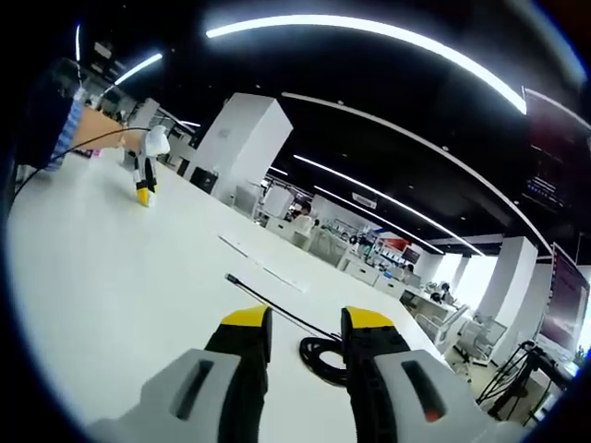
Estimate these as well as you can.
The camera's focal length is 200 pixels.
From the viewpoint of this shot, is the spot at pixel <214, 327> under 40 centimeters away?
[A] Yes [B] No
A
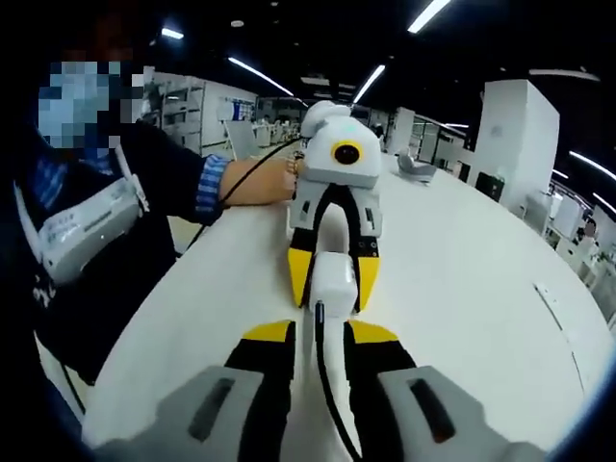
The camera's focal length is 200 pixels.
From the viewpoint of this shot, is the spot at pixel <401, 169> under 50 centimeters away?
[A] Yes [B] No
B
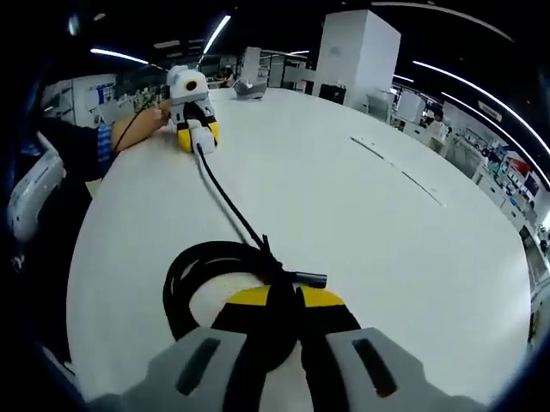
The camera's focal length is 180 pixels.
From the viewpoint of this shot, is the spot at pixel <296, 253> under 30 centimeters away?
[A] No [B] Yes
B
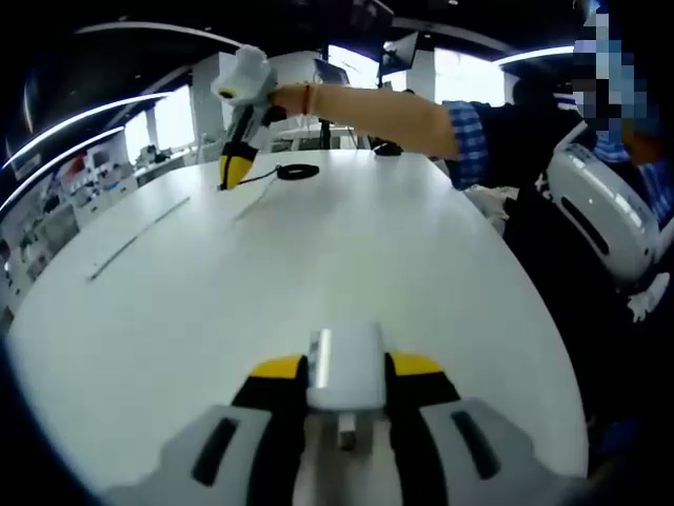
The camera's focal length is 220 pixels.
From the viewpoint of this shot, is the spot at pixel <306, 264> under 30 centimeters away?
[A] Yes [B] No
A
